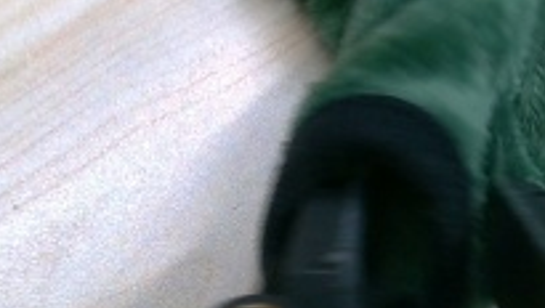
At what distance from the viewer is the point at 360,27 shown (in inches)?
4.05

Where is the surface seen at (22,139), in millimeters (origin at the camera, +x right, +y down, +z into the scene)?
(-45, -2, 117)

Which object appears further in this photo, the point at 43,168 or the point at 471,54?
the point at 43,168

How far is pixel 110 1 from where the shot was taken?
13.0cm

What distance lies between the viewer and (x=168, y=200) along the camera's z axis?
0.12 meters

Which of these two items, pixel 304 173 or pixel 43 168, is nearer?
pixel 304 173

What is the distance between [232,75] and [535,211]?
7.0cm

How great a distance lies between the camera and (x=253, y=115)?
4.86 inches

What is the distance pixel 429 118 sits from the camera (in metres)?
0.09

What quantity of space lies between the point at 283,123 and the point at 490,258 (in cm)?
5.3

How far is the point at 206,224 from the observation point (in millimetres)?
114

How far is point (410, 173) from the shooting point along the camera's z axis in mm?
83

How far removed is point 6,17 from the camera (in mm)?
126

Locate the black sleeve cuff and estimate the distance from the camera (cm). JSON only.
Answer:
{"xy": [376, 221], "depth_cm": 8.8}

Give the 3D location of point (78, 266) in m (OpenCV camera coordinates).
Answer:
(-0.034, 0.020, 0.109)

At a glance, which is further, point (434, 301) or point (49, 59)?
point (49, 59)

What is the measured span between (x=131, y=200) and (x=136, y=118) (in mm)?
17
